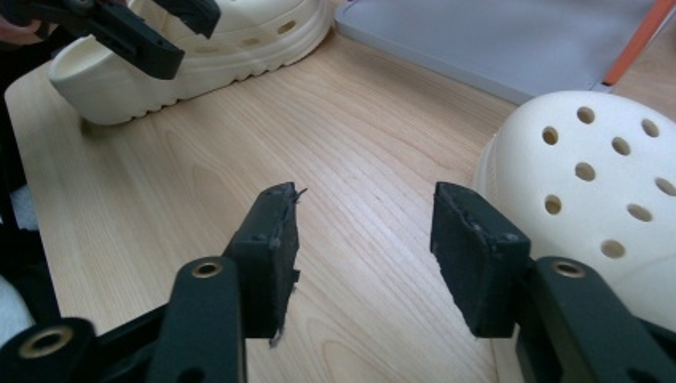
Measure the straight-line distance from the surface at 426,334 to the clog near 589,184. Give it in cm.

Best guess: 10.3cm.

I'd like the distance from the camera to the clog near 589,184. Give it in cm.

Looks like 13.3cm.

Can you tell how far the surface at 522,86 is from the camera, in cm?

Estimated at 24.2cm.

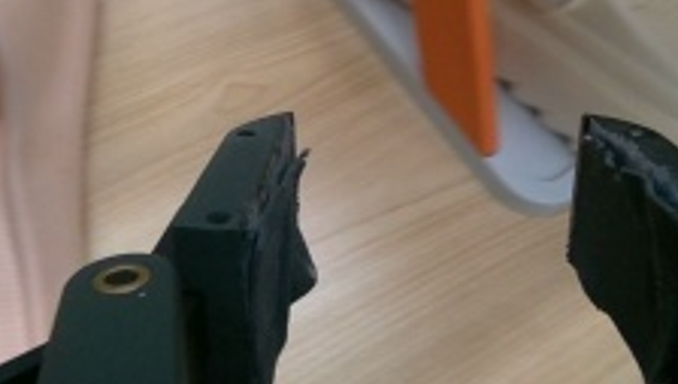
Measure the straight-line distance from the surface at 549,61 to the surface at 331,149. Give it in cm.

Best guess: 8.6cm.

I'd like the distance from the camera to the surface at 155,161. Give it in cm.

Looks like 23.4cm.

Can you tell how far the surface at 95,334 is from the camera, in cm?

Estimated at 6.5cm.

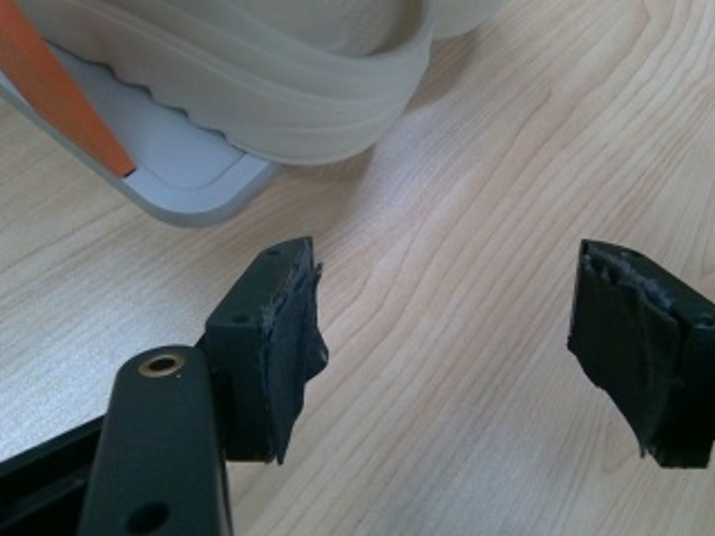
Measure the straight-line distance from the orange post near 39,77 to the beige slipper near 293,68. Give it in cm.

Best guess: 7.4cm.

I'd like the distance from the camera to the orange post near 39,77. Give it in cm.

Looks like 14.9cm.

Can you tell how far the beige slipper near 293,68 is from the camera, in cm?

Estimated at 15.0cm.

